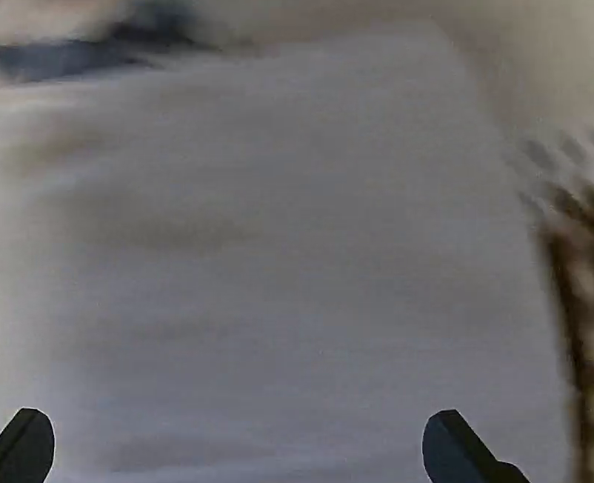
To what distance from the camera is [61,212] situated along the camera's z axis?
19.1 cm

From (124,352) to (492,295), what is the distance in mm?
154

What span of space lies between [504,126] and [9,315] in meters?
0.258

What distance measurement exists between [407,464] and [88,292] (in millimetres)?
154

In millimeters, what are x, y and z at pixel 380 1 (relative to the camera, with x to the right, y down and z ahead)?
(49, -132, 222)

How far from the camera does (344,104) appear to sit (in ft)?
0.618

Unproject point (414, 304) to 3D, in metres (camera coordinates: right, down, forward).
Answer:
(0.046, 0.023, 0.171)

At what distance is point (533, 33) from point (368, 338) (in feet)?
0.636

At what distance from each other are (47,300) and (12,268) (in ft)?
0.089

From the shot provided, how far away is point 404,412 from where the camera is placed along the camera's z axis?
164 mm

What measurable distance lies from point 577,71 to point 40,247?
0.973 ft

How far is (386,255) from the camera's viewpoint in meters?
0.175

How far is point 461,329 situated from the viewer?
0.169m

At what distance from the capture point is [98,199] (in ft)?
0.625

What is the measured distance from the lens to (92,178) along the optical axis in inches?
7.58

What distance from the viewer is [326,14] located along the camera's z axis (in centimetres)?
22.3

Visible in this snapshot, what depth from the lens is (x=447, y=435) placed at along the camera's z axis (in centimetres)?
9.4

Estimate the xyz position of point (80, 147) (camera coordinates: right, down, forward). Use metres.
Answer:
(-0.102, -0.047, 0.197)
